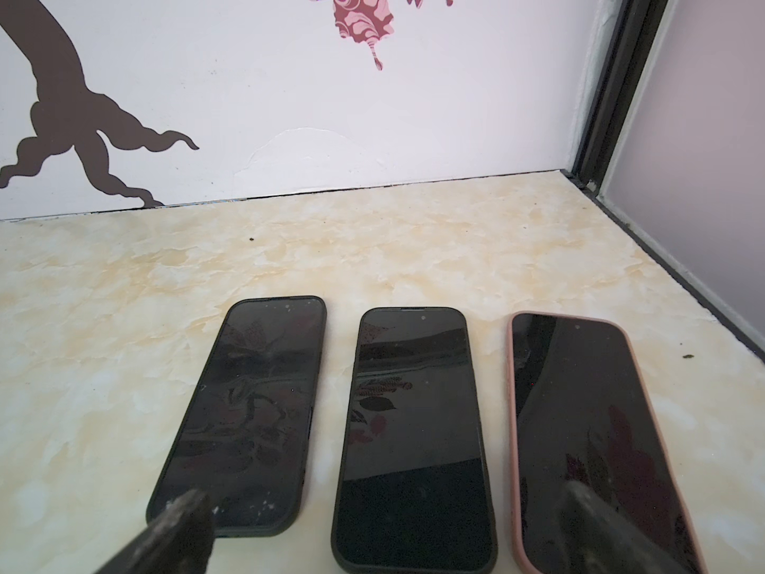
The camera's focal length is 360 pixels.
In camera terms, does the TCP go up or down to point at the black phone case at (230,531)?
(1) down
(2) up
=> (1)
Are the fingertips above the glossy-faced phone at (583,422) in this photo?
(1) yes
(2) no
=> (2)
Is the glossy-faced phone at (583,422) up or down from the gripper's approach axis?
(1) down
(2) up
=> (1)
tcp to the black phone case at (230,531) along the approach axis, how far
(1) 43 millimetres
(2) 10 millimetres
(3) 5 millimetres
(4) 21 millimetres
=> (1)
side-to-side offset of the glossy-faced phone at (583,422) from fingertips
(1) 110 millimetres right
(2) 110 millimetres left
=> (1)
